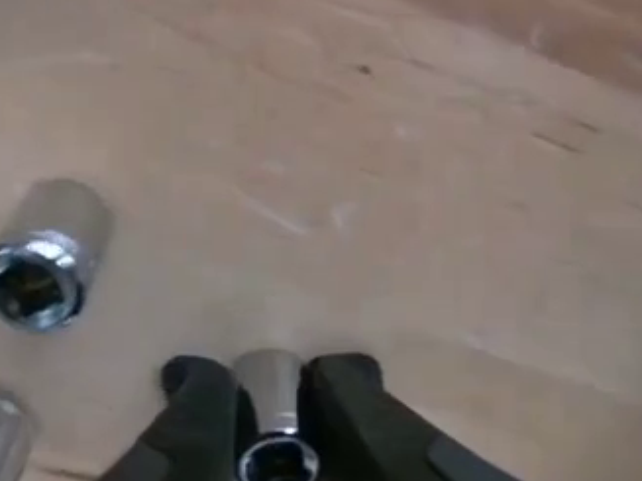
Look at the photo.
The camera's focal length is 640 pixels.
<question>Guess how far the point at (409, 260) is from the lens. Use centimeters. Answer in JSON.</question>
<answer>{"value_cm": 10.0}</answer>
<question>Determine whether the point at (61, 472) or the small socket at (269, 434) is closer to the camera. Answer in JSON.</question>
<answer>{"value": "small socket at (269, 434)"}</answer>
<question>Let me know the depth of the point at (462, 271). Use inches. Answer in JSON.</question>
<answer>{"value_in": 4.0}</answer>
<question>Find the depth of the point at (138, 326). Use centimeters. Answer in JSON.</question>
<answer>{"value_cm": 9.9}</answer>
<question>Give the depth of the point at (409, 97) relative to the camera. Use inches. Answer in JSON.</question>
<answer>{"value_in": 3.5}</answer>
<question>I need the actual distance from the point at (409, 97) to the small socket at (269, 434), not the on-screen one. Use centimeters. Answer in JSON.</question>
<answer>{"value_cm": 5.0}</answer>
